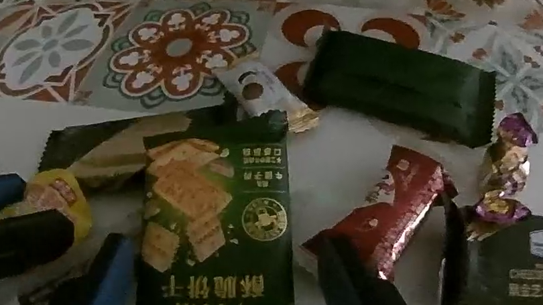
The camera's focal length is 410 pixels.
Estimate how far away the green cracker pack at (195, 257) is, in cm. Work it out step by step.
Actual size: about 4.5 cm
Endpoints: (141, 261), (292, 250)
Apparent size = sqrt((292 - 141)^2 + (261 - 250)^2) = 151 px
Distance = focal length * actual size / apparent size = 410 * 4.5 / 151 = 12.2 cm
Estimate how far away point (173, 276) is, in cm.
11.6
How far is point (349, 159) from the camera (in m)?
0.159
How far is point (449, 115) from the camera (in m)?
0.156
